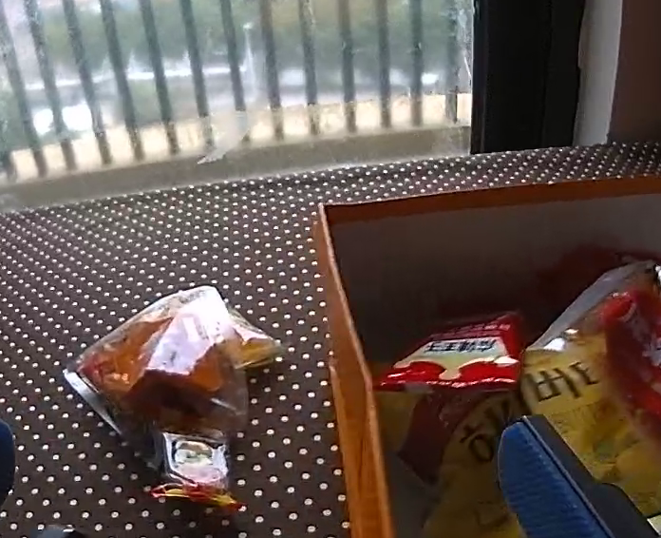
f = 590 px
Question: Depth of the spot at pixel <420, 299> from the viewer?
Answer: 30.0 centimetres.

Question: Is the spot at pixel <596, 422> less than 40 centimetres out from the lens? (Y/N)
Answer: Y

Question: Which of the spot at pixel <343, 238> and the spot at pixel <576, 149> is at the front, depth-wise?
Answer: Should be the spot at pixel <343, 238>.

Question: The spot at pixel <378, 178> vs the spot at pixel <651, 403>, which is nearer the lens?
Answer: The spot at pixel <651, 403>.

